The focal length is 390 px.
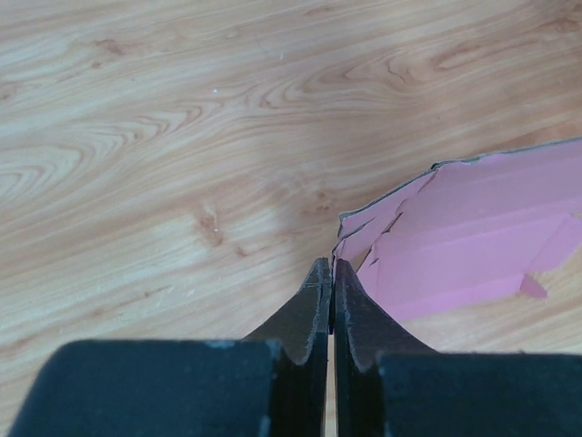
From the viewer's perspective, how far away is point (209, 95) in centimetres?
34.1

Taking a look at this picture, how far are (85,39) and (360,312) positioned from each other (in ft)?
1.21

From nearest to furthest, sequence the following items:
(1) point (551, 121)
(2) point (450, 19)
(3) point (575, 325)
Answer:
1. (3) point (575, 325)
2. (1) point (551, 121)
3. (2) point (450, 19)

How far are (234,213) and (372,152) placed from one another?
124 mm

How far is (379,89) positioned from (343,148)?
64mm

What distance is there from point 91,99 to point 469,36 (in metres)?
0.33

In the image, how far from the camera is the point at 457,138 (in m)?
0.32

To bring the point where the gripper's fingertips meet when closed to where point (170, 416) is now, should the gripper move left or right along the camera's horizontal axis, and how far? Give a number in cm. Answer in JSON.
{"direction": "left", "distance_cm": 2.5}

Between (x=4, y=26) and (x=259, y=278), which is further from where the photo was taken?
(x=4, y=26)

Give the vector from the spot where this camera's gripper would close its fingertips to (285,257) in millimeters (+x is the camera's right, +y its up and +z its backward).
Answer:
(-19, -11, -162)

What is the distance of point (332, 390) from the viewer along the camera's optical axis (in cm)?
7.2

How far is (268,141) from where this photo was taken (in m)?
0.33

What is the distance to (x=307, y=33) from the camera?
34.9 centimetres

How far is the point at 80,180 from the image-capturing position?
331mm

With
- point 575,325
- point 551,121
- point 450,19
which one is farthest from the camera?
point 450,19

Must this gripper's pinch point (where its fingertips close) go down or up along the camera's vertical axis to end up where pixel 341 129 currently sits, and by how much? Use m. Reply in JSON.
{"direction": "up", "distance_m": 0.094}

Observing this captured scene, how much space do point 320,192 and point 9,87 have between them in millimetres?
270

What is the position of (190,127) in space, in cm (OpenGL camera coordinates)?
(-8.2, 7.5, -33.6)

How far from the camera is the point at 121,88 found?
0.34 metres

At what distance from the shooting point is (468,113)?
0.33 metres

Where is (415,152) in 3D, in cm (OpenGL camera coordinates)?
(10.5, 5.6, -32.3)

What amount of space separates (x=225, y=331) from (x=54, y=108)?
0.757 ft

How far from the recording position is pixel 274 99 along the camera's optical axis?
1.108ft

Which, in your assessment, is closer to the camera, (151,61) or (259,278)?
(259,278)

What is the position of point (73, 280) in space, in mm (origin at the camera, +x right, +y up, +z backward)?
(-163, -47, -315)

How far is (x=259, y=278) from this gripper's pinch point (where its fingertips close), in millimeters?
167

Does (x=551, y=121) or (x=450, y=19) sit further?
(x=450, y=19)
